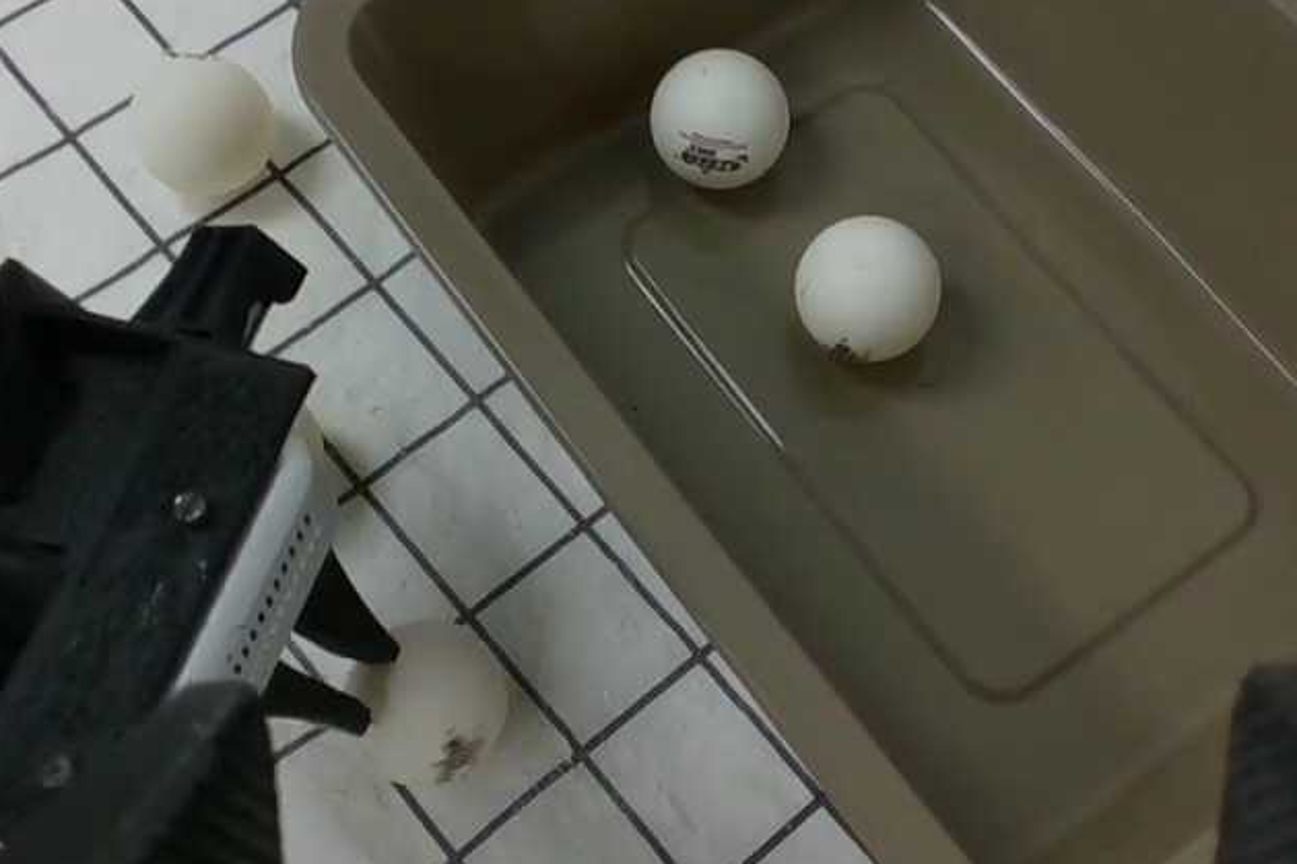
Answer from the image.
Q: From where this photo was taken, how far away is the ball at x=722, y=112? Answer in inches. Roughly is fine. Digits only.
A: 21
